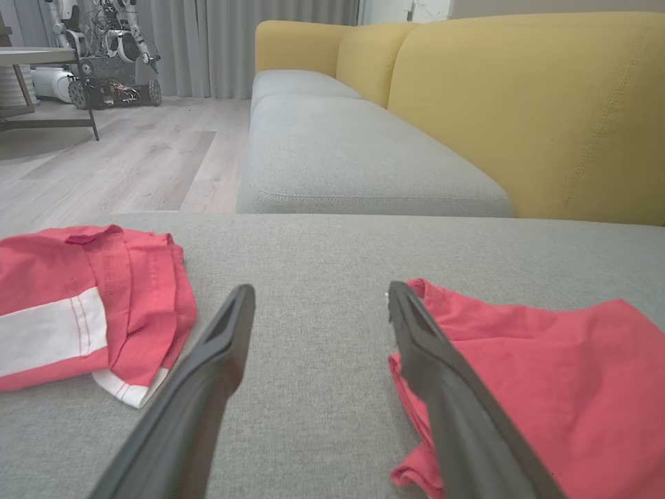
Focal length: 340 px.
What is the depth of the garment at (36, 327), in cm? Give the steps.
Real size ≈ 10.1 cm
Edge pixels: (31, 385), (45, 230)
Size in pixels = sqrt((45 - 31)^2 + (385 - 230)^2) = 156 px
Depth = focal length * real size / size in pixels = 340 * 10.1 / 156 = 22.0 cm
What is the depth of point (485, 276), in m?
0.34
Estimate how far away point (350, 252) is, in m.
0.37
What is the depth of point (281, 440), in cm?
19.7
